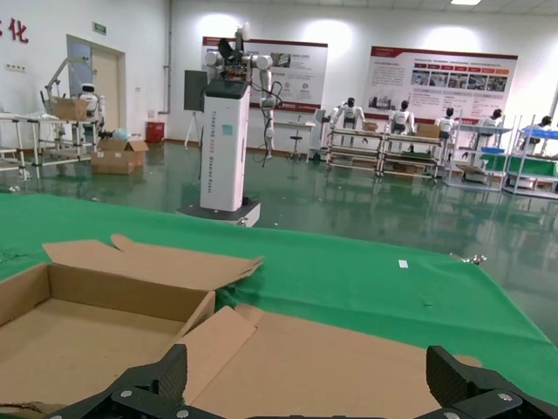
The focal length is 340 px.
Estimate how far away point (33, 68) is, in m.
4.788
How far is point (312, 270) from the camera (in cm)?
64.6
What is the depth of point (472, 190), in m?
5.443
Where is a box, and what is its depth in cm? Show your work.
Position in the image: (115, 157)
Edges: (92, 155), (144, 157)
Size in pixels = sqrt((144 - 92)^2 + (157 - 155)^2) = 52 px
Actual size ≈ 70.9 cm
Depth = focal length * actual size / size in pixels = 340 * 70.9 / 52 = 463.6 cm
